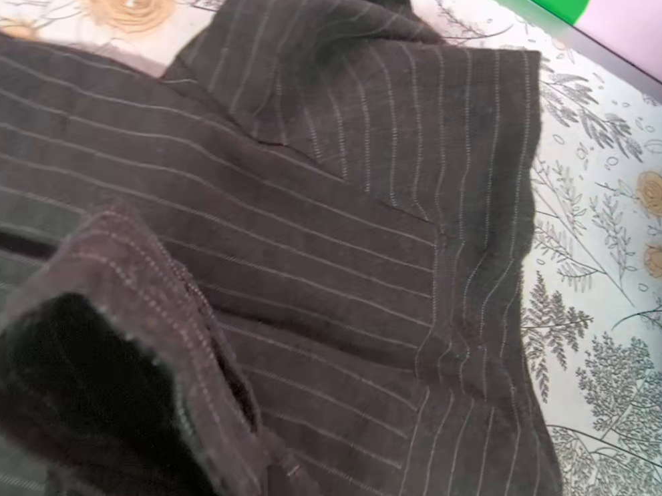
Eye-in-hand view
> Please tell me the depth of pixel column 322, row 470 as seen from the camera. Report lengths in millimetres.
169
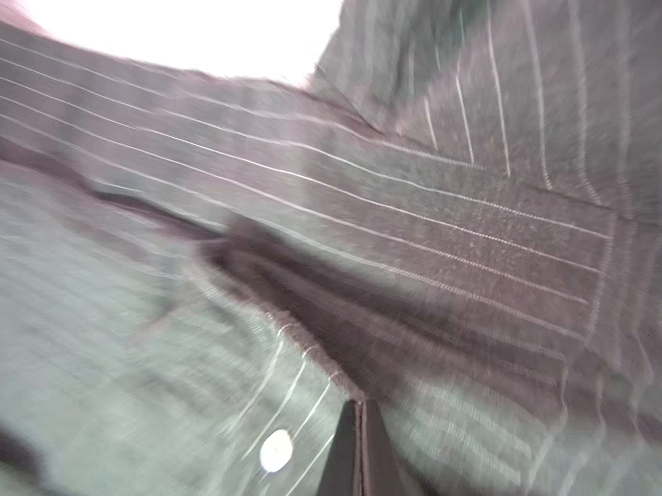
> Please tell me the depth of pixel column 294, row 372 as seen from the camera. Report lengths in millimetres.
141
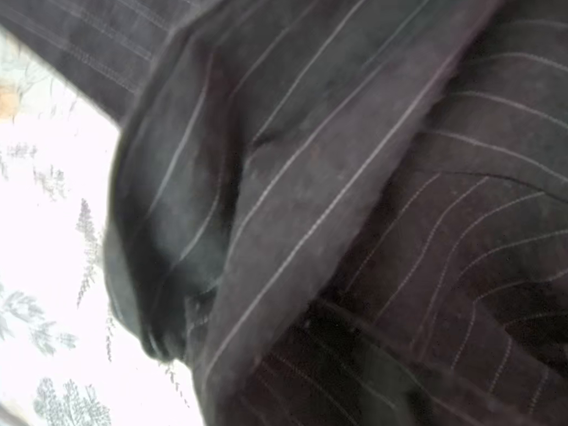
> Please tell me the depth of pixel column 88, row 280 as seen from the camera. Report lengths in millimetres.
184
